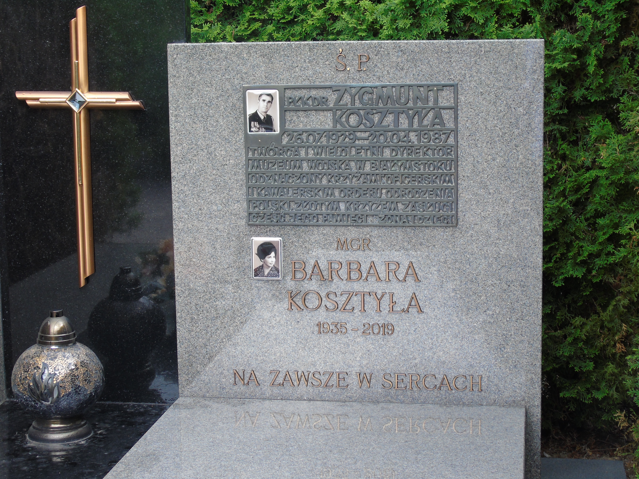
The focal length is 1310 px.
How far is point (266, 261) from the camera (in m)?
3.333
